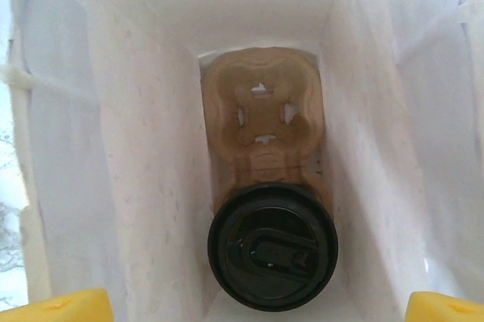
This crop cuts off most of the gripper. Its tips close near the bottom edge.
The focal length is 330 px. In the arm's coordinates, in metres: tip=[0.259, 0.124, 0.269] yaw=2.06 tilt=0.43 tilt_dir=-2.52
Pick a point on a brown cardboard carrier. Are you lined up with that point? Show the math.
Brown cardboard carrier: pixel (261, 154)
Where the gripper would land: (271, 234)
Error right in the picture ≈ -0.012 m
Error up in the picture ≈ 0.058 m
Picture right, in the arm's axes = (cos(yaw), sin(yaw)) = (cos(2.06), sin(2.06)) = (-0.470, 0.883)
Picture up, in the arm's axes = (-sin(yaw), cos(yaw)) = (-0.883, -0.470)
Move = error right × picture right + error up × picture up = -0.012 × (-0.470, 0.883) + 0.058 × (-0.883, -0.470) = (-0.046, -0.038) m
Goal = tip + move = (0.259, 0.124) + (-0.046, -0.038) = (0.213, 0.086) m
Distance to move = √((-0.046)² + (-0.038)²) = 0.060 m
Lined up (within 0.02 m)? 0.060 ≥ 0.02, so no
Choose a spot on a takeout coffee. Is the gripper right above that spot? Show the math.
Takeout coffee: pixel (272, 258)
Where the gripper would land: (271, 234)
Error right in the picture ≈ 0.000 m
Error up in the picture ≈ -0.016 m
Picture right, in the arm's axes = (cos(yaw), sin(yaw)) = (cos(2.06), sin(2.06)) = (-0.470, 0.883)
Picture up, in the arm's axes = (-sin(yaw), cos(yaw)) = (-0.883, -0.470)
Move = error right × picture right + error up × picture up = 0.000 × (-0.470, 0.883) + (-0.016) × (-0.883, -0.470) = (0.014, 0.008) m
Goal = tip + move = (0.259, 0.124) + (0.014, 0.008) = (0.273, 0.132) m
Distance to move = √(0.014² + 0.008²) = 0.016 m
Lined up (within 0.02 m)? 0.016 < 0.02, so yes
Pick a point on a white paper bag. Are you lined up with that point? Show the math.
White paper bag: pixel (113, 184)
Where the gripper would land: (271, 234)
Error right in the picture ≈ -0.065 m
Error up in the picture ≈ 0.033 m
Picture right, in the arm's axes = (cos(yaw), sin(yaw)) = (cos(2.06), sin(2.06)) = (-0.470, 0.883)
Picture up, in the arm's axes = (-sin(yaw), cos(yaw)) = (-0.883, -0.470)
Move = error right × picture right + error up × picture up = -0.065 × (-0.470, 0.883) + 0.033 × (-0.883, -0.470) = (0.001, -0.073) m
Goal = tip + move = (0.259, 0.124) + (0.001, -0.073) = (0.260, 0.051) m
Distance to move = √(0.001² + (-0.073)²) = 0.073 m
Lined up (within 0.02 m)? 0.073 ≥ 0.02, so no
